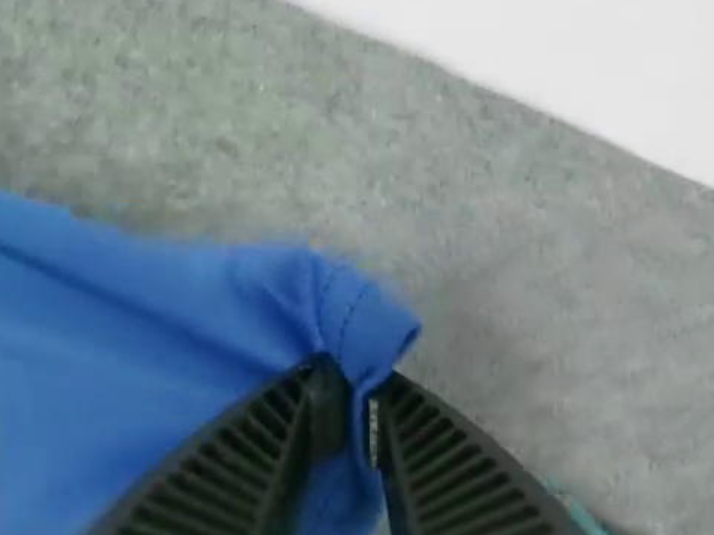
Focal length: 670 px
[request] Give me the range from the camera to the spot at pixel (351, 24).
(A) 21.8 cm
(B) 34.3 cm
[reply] B
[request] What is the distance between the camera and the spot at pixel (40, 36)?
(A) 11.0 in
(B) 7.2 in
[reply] A
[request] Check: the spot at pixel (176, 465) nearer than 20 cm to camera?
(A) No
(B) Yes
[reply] B
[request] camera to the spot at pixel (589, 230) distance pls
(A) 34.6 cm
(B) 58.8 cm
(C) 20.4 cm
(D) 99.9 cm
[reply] A
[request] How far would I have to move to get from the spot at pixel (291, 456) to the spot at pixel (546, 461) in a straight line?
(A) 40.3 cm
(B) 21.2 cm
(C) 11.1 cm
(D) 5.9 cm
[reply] B
